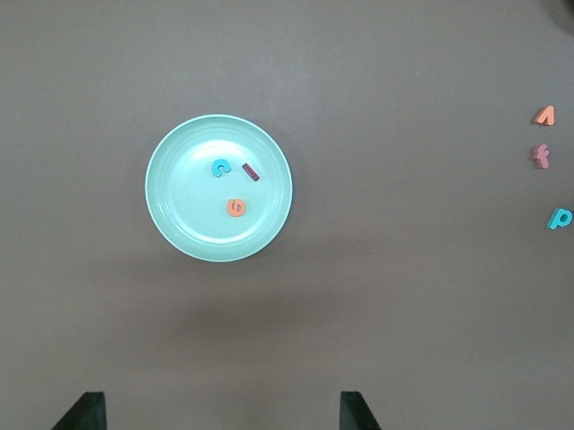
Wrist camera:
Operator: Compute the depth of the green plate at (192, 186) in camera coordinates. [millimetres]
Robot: Somewhere near 548 millimetres.
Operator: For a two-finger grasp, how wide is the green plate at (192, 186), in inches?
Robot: roughly 7.7 inches
